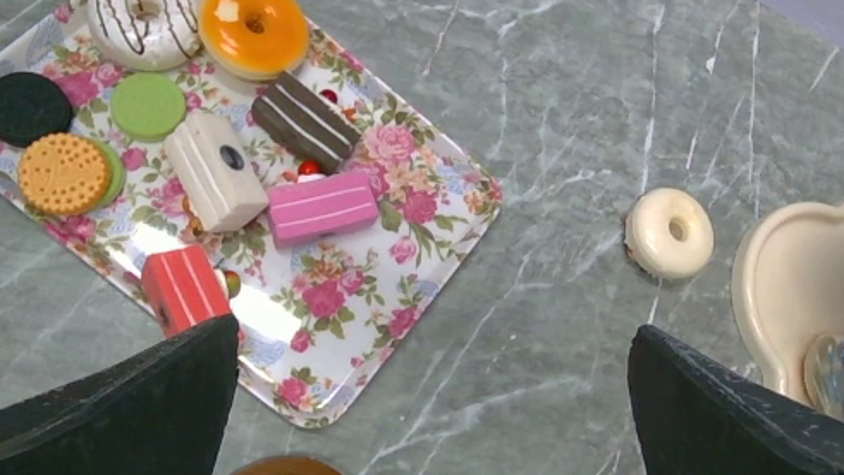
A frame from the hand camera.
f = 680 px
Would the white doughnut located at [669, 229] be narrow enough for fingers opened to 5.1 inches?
Yep

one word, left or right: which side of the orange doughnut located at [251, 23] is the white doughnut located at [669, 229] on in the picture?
right

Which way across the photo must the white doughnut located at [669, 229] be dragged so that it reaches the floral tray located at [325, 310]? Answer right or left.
left

